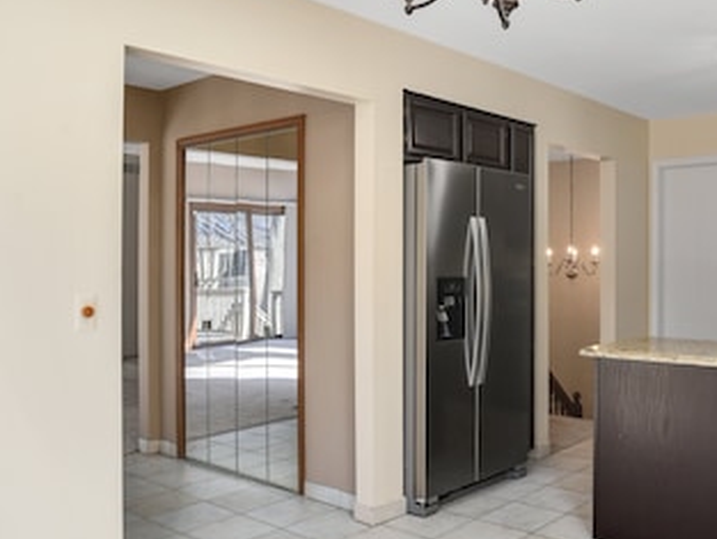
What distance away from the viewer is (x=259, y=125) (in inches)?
180

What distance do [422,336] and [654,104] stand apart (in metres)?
2.95

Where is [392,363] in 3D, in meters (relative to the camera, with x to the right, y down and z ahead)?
(0.20, 0.50, 3.88)

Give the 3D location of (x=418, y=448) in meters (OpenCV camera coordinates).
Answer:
(0.34, 0.97, 3.91)

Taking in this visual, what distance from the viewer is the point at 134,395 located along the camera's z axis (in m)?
7.68

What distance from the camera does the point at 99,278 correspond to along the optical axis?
2865mm

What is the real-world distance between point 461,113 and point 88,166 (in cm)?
219

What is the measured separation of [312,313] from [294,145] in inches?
39.1

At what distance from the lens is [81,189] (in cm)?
282

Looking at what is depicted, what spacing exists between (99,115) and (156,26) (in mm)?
449

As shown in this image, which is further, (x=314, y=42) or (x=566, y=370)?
(x=566, y=370)

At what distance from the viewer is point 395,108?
3882mm

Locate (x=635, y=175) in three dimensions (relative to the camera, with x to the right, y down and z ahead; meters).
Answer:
(2.35, -0.80, 5.84)

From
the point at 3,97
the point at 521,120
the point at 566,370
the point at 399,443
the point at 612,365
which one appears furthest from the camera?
the point at 566,370

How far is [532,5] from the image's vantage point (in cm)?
349

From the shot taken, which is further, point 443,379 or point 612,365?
point 443,379

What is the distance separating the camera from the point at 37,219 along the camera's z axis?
2723mm

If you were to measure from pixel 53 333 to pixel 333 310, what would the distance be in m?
1.67

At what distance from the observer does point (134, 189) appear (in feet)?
32.2

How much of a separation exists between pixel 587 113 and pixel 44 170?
3.87m

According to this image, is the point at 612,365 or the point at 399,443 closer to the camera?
the point at 612,365

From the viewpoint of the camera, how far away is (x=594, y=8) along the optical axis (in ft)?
11.4

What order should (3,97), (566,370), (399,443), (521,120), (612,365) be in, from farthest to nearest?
(566,370)
(521,120)
(399,443)
(612,365)
(3,97)
